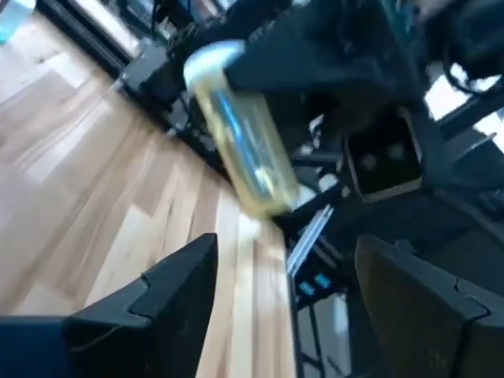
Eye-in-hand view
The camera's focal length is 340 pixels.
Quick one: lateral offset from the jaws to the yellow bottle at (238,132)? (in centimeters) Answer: 2.0 cm to the left.
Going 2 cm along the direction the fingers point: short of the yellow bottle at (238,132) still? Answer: Yes.
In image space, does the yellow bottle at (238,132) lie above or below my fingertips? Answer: Above.
